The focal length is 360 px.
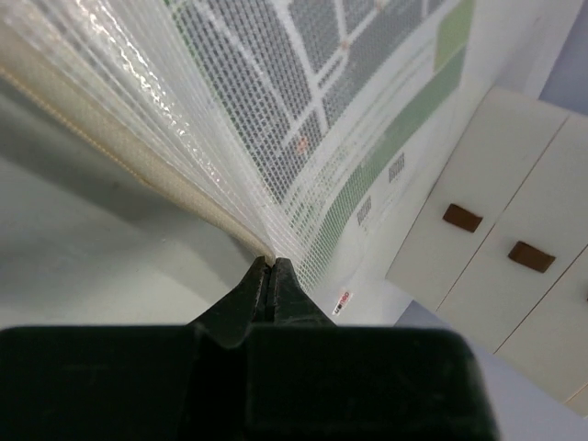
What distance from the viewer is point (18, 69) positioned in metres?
0.082

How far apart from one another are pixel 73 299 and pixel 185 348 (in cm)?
11.6

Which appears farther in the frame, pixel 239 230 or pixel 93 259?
pixel 239 230

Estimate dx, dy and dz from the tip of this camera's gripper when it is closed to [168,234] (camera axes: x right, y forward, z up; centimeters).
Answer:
(-4.3, -0.2, 1.2)

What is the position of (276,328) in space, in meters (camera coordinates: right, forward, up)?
(-0.001, 0.034, -0.010)

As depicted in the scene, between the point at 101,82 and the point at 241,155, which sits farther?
the point at 241,155

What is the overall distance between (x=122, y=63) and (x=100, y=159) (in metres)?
0.029

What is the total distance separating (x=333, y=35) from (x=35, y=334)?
0.512ft

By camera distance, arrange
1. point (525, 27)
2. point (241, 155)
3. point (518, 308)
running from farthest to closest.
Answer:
1. point (518, 308)
2. point (525, 27)
3. point (241, 155)

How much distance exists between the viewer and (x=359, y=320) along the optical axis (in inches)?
20.21

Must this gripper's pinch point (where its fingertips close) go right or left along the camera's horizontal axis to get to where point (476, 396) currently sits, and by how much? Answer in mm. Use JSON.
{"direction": "right", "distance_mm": 21}

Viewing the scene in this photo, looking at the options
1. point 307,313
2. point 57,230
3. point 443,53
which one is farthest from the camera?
point 443,53

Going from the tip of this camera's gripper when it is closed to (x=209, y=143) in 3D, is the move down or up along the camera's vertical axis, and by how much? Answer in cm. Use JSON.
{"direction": "up", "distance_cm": 4.6}

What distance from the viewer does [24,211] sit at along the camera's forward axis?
10.1 cm

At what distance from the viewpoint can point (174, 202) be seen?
0.141m

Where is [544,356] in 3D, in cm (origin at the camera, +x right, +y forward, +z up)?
(27.5, 38.1, -14.2)

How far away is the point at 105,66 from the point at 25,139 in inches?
1.09

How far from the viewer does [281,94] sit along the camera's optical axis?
0.148 metres

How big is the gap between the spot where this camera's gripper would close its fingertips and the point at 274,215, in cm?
4.4

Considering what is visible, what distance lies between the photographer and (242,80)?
130 mm

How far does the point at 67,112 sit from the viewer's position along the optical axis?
0.309 ft

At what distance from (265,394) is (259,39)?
12.4cm

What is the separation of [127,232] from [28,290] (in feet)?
0.115

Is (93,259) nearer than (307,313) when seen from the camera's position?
No

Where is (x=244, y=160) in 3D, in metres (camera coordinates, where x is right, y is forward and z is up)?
(-0.018, 0.151, 0.027)

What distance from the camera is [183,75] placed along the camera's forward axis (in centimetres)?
11.2

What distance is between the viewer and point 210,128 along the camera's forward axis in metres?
0.130
